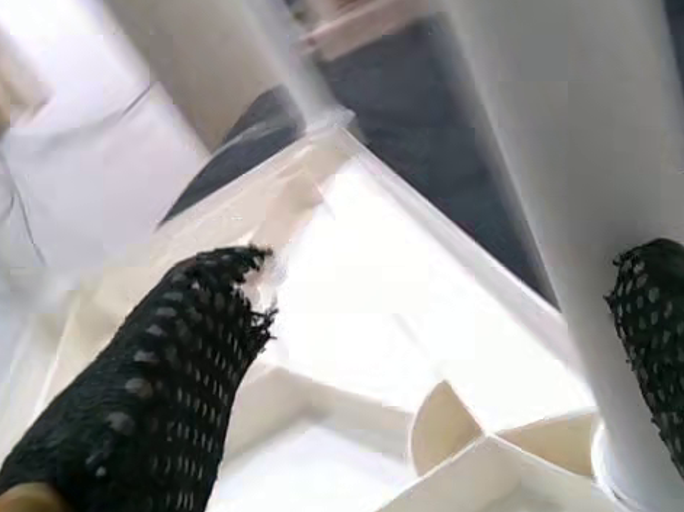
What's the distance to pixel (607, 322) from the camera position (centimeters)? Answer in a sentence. Pixel (607, 322) appears at a camera distance of 10 cm.
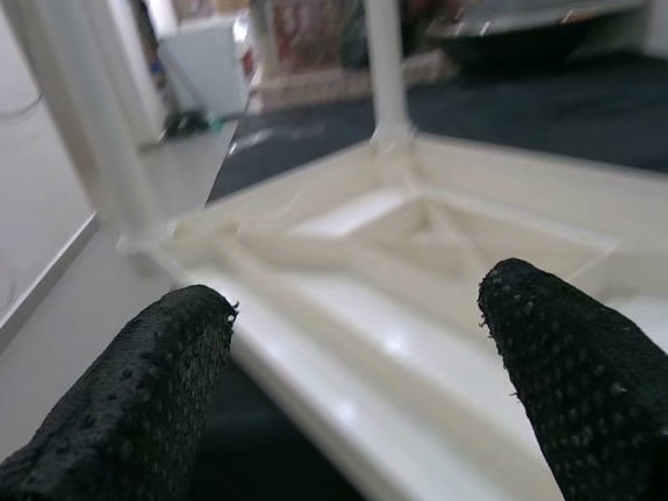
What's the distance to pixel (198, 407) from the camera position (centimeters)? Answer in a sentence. Pixel (198, 407) appears at a camera distance of 8 cm.
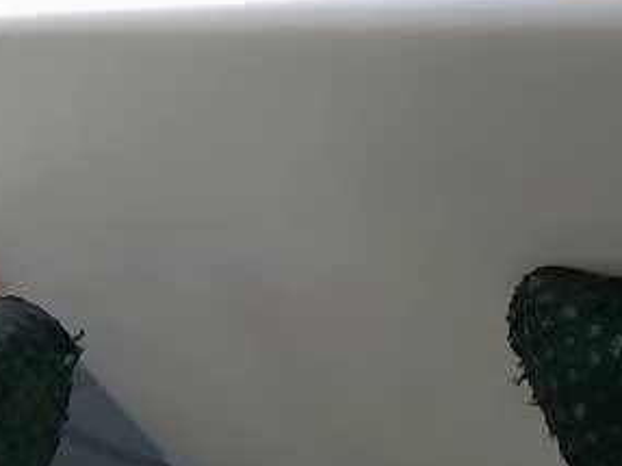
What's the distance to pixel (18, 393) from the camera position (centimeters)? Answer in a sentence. Pixel (18, 393) appears at a camera distance of 8 cm.
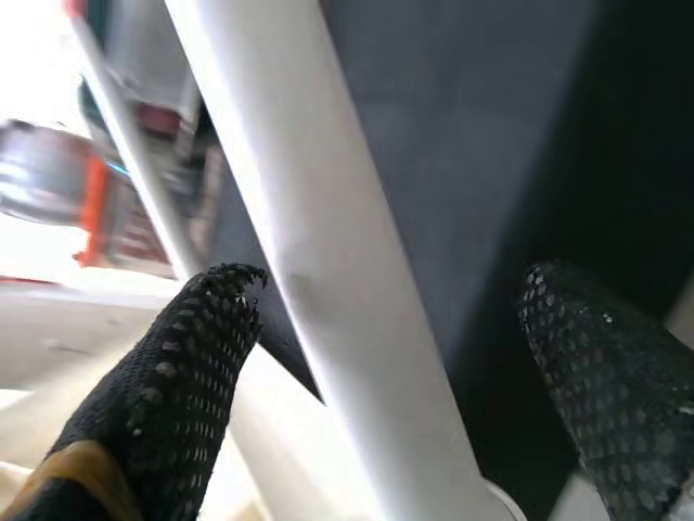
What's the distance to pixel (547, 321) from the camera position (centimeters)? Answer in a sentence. Pixel (547, 321) appears at a camera distance of 8 cm.
